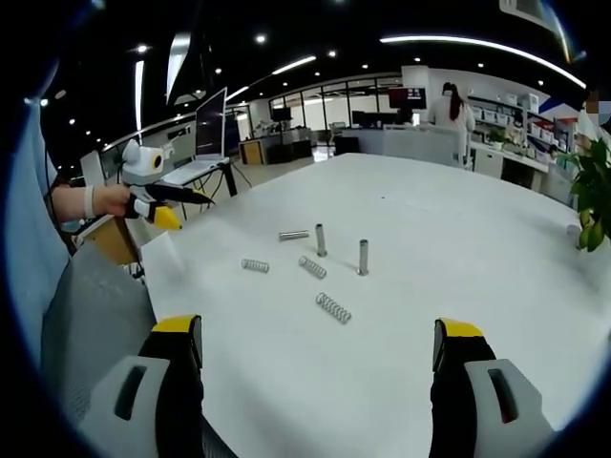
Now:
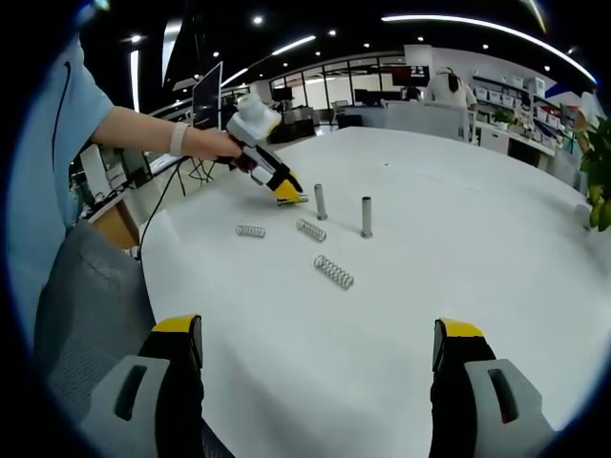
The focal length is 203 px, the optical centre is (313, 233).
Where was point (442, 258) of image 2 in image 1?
[431, 293]
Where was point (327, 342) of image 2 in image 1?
[329, 370]
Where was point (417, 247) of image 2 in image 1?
[409, 284]
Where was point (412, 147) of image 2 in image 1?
[408, 176]
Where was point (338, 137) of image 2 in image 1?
[335, 166]
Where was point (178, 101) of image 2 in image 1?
[178, 115]
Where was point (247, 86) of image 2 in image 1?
[247, 104]
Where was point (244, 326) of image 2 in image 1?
[254, 356]
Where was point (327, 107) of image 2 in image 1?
[325, 128]
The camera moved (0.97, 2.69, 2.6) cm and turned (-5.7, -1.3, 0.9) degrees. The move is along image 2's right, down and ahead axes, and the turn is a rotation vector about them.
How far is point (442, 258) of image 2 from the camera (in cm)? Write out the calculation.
Same point in image 1: (431, 293)
Lens distortion: too large to triangulate
Depth ≈ 21.9 cm
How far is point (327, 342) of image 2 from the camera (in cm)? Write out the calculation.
Same point in image 1: (329, 370)
Lens distortion: too large to triangulate
Depth ≈ 16.5 cm
